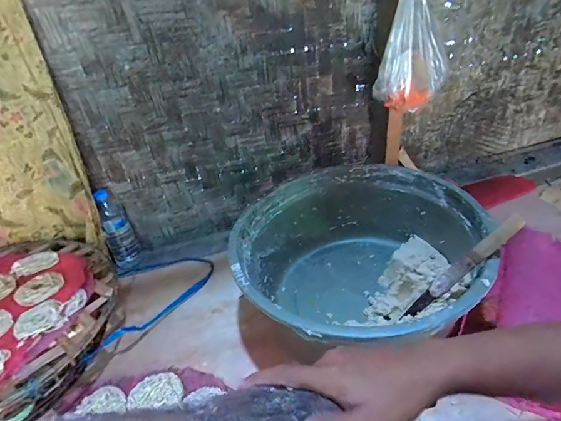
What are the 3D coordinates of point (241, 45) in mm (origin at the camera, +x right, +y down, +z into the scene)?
(-85, -367, 820)

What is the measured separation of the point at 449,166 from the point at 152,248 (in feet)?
2.987

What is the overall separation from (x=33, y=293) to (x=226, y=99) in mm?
549

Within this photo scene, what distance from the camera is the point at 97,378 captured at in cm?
62.3

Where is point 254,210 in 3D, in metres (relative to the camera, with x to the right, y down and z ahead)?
(-0.047, -0.001, 0.686)

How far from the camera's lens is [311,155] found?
1000 mm

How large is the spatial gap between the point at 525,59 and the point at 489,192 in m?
0.383

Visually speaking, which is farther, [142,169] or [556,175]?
[556,175]

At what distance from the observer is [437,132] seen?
1043 millimetres

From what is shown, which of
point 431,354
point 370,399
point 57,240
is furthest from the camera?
point 57,240

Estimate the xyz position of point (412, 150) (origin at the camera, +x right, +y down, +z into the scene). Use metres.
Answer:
(0.397, -0.182, 1.070)

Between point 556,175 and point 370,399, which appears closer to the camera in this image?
point 370,399

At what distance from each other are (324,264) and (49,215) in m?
0.601

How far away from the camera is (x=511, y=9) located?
2.966 ft

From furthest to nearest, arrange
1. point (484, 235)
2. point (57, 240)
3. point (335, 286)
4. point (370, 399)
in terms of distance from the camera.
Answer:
1. point (57, 240)
2. point (335, 286)
3. point (484, 235)
4. point (370, 399)

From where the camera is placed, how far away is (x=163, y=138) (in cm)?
89.9

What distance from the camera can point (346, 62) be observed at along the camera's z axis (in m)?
0.897

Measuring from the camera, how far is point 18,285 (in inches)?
27.32

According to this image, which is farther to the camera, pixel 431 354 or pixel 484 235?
pixel 484 235

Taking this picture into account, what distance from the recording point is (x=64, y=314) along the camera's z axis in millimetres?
624

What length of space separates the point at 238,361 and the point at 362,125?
680 millimetres

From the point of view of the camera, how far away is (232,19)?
778 mm

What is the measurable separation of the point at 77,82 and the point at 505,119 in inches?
44.44
